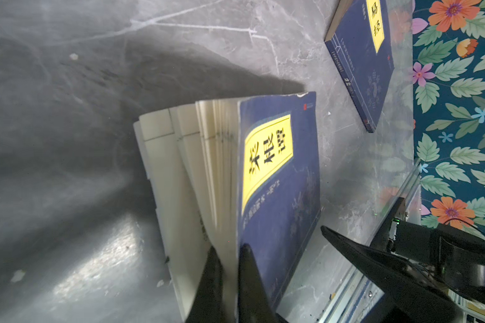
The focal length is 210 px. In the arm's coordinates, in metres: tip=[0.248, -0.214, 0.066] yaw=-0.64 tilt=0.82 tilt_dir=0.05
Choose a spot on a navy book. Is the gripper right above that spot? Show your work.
Navy book: at (357, 40)
Where the gripper would land: (175, 221)
Offset right in the picture ≈ 0.247 m
Offset up in the picture ≈ 0.173 m
Picture right, in the arm's axes = (cos(yaw), sin(yaw)) = (cos(-0.64), sin(-0.64)) = (0.802, -0.597)
Picture up, in the arm's axes = (-sin(yaw), cos(yaw)) = (0.597, 0.802)
Move = offset right * picture right + offset up * picture up = 0.247 * (0.802, -0.597) + 0.173 * (0.597, 0.802) = (0.301, -0.009) m
Target = tip + move = (0.248, -0.214) + (0.301, -0.009) = (0.549, -0.223) m
Length of the move = sqrt(0.301^2 + (-0.009)^2) = 0.301 m
Lined up (within 0.02 m)? 0.301 >= 0.02, so no
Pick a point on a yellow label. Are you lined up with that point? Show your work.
Yellow label: at (374, 10)
Where the gripper would land: (175, 221)
Offset right in the picture ≈ 0.277 m
Offset up in the picture ≈ 0.216 m
Picture right, in the arm's axes = (cos(yaw), sin(yaw)) = (cos(-0.64), sin(-0.64)) = (0.802, -0.597)
Picture up, in the arm's axes = (-sin(yaw), cos(yaw)) = (0.597, 0.802)
Move = offset right * picture right + offset up * picture up = 0.277 * (0.802, -0.597) + 0.216 * (0.597, 0.802) = (0.351, 0.008) m
Target = tip + move = (0.248, -0.214) + (0.351, 0.008) = (0.599, -0.206) m
Length of the move = sqrt(0.351^2 + 0.008^2) = 0.351 m
Lined up (within 0.02 m)? 0.351 >= 0.02, so no
